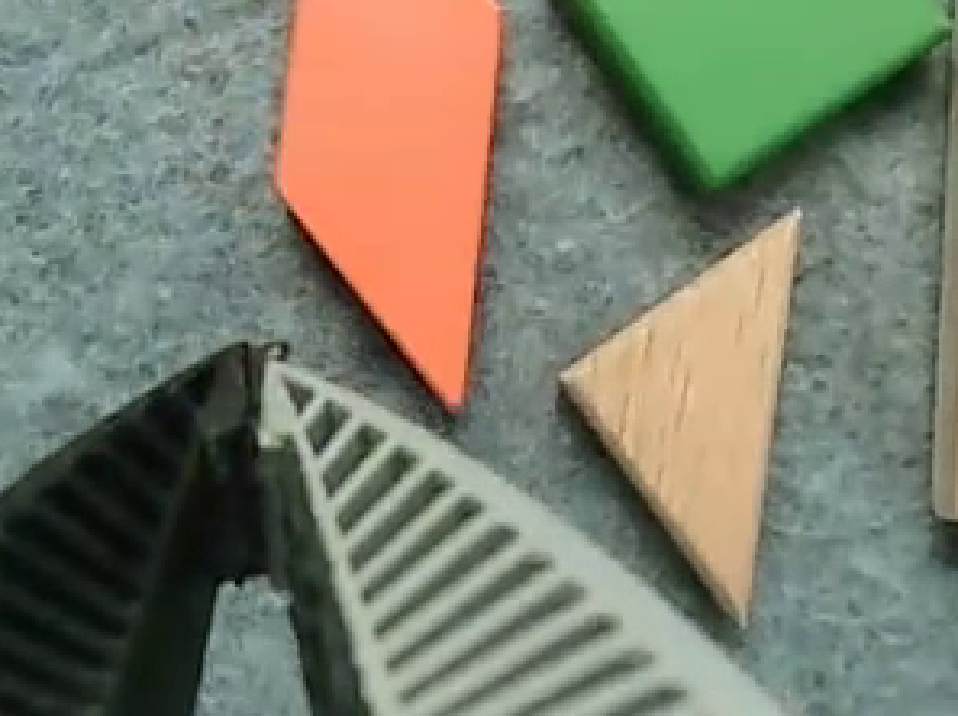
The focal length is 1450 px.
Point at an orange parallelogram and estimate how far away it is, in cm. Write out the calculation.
Position in the image: (398, 30)
Edges: (285, 100), (491, 121)
Size in the image = √((491 − 285)² + (121 − 100)²) = 207 px
Physical size ≈ 2.5 cm
Depth = focal length × physical size / size in the image = 1450 × 2.5 / 207 = 17.5 cm
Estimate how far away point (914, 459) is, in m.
0.17
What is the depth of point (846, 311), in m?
0.18
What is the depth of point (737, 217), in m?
0.18
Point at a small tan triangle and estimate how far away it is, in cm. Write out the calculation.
Position in the image: (678, 391)
Edges: (567, 389), (772, 416)
Size in the image = √((772 − 567)² + (416 − 389)²) = 207 px
Physical size ≈ 2.3 cm
Depth = focal length × physical size / size in the image = 1450 × 2.3 / 207 = 16.1 cm
